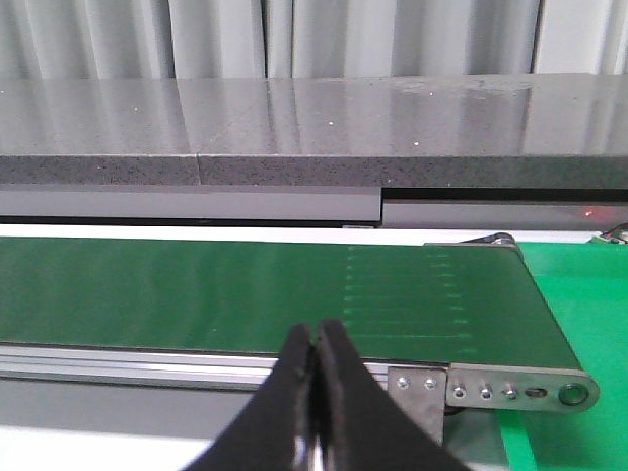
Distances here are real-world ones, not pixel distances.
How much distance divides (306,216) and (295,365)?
55.3 cm

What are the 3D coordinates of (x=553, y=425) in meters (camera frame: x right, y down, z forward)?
(0.159, 0.126, 0.338)

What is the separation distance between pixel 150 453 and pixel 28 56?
4.219ft

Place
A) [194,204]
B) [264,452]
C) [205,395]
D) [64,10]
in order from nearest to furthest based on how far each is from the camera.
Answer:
1. [264,452]
2. [205,395]
3. [194,204]
4. [64,10]

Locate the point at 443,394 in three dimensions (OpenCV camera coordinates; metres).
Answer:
(0.076, 0.093, 0.298)

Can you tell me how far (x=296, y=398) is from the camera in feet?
0.268

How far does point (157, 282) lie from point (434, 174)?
344mm

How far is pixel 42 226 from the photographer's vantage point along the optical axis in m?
0.661

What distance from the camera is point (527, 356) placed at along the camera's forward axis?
0.974ft

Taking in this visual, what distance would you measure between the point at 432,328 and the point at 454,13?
1.014 meters

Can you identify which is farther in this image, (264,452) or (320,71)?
(320,71)

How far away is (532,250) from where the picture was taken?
50.3 cm

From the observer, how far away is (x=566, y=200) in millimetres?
609

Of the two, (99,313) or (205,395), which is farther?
(205,395)

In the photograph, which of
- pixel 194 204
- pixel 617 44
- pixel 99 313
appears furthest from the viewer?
pixel 617 44

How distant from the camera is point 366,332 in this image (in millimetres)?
324

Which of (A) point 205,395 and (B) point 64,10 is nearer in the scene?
(A) point 205,395

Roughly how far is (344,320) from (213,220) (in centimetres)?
36.3

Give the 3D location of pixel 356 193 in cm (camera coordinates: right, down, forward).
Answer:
(5.3, -5.2, 62.0)

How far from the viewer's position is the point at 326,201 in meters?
0.629

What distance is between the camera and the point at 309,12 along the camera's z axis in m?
1.151

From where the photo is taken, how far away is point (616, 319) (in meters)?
0.442

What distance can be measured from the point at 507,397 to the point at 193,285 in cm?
22.8
